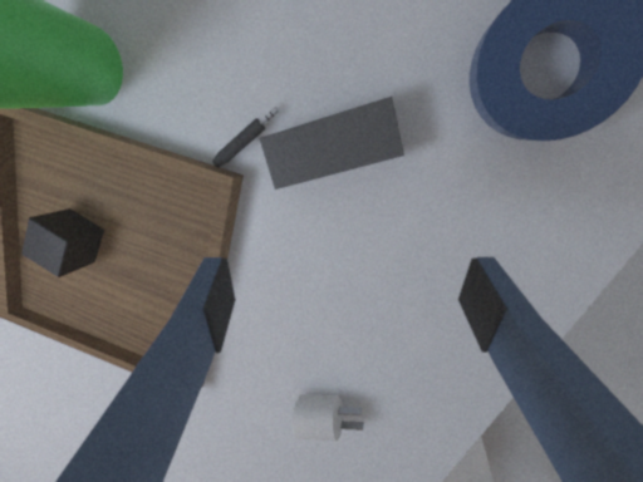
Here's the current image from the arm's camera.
- camera distance difference the tray at pixel (x=133, y=221) vs the block at pixel (x=333, y=144): 63 mm
- depth at the spot at (x=305, y=65): 192 mm
- the plug at pixel (x=243, y=139) depth (from camera): 204 mm
- Euclidean the block at pixel (x=333, y=144)–the plug at pixel (x=243, y=139): 59 mm
- depth separation the spot at (x=314, y=427) to the spot at (x=27, y=423): 119 mm
- the spot at (x=587, y=172) depth from viewpoint: 178 mm
